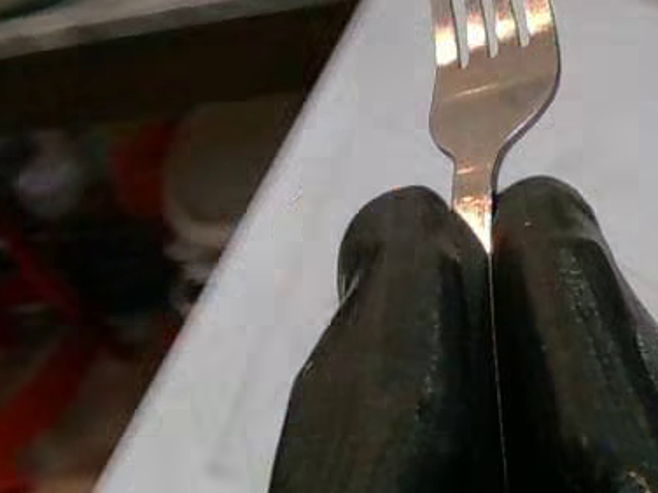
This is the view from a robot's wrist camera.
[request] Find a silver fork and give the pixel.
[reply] (485, 28)
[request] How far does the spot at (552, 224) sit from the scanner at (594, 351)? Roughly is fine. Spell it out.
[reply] no scanner in view
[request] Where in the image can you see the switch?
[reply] no switch in this image
